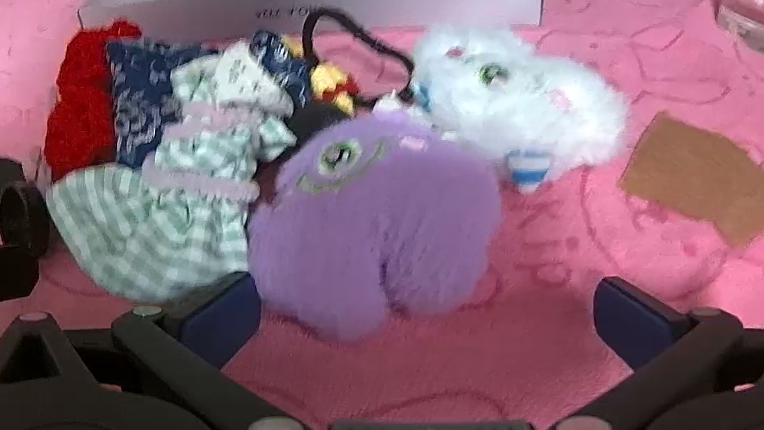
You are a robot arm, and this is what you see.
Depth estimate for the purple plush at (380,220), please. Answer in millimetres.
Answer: ~151 millimetres
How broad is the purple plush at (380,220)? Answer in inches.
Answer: ~2.8 inches
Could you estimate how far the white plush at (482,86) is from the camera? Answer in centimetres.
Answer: ~18.7 centimetres
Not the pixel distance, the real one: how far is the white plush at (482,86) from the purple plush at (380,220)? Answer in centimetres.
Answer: ~6.5 centimetres
